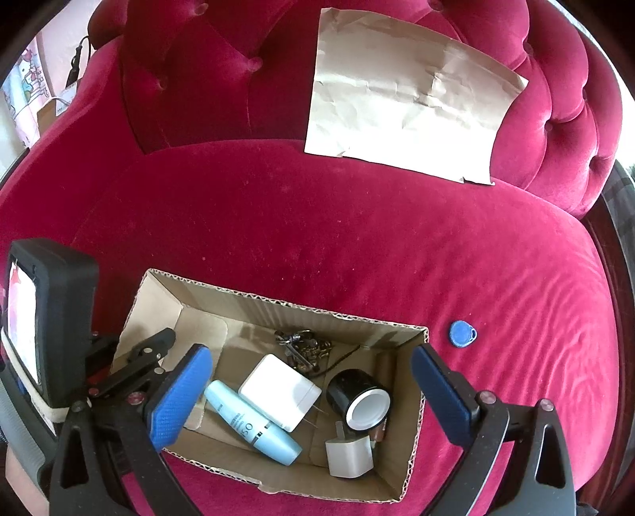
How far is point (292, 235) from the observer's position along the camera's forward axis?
0.837 feet

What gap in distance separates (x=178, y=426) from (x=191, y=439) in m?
0.108

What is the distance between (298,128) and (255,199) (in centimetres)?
16.7

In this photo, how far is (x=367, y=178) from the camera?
29.7cm

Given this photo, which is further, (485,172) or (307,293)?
(485,172)

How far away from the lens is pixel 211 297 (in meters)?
0.171

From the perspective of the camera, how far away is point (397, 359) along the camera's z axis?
7.24 inches

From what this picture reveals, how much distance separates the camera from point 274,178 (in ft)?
0.974

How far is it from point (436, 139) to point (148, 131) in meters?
0.540

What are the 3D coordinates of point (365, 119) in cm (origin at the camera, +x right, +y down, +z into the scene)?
(7.5, -22.7, 29.8)

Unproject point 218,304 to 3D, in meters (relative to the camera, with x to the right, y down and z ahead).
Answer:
(-0.077, 0.024, 0.184)

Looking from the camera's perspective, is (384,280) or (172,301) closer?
(172,301)

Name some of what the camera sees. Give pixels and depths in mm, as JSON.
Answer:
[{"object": "charger", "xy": [280, 391], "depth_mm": 161}, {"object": "box", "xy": [417, 417], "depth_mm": 121}]

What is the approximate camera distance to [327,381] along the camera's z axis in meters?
0.187

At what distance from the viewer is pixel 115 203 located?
0.958 ft

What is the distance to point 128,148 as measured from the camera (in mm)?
351

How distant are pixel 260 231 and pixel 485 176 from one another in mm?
365

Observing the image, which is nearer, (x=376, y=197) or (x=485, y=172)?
(x=376, y=197)
